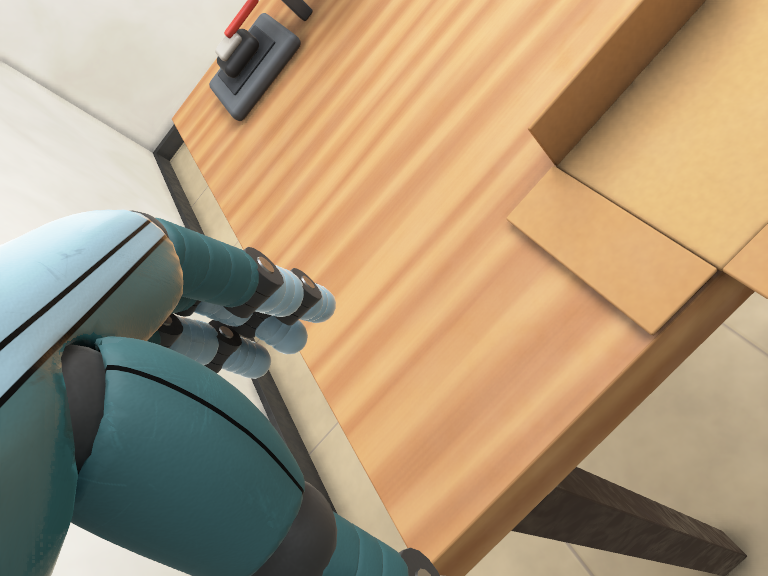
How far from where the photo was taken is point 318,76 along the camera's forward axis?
0.69 metres

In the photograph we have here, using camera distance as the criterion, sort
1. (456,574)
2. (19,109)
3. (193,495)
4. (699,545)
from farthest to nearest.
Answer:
(19,109), (699,545), (456,574), (193,495)

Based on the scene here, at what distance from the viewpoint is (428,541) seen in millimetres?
374

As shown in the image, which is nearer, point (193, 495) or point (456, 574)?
point (193, 495)

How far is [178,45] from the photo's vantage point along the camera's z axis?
2.83 metres

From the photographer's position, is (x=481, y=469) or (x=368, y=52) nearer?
(x=481, y=469)

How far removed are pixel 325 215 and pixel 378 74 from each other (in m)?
0.16

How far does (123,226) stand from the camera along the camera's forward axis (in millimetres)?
104

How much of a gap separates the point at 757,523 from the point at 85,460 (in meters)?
1.16

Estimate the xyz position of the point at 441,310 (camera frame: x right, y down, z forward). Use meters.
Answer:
(0.042, 0.017, 0.440)

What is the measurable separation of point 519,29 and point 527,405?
12.73 inches

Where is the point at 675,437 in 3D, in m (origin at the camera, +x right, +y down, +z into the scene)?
(0.534, 0.274, 1.091)

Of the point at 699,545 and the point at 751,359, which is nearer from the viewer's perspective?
the point at 699,545

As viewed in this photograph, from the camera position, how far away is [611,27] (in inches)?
17.41

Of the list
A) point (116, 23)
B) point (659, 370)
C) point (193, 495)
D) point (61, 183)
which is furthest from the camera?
point (116, 23)

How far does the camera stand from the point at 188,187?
2812mm

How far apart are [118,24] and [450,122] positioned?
269.6cm

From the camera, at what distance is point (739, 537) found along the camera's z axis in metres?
0.97

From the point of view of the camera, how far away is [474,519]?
0.36 meters

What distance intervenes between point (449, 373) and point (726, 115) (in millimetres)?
234

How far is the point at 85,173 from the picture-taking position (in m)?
2.20

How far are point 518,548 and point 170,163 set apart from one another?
2.58 meters

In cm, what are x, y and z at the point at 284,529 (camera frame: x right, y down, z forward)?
(-1.4, 3.5, 8.6)
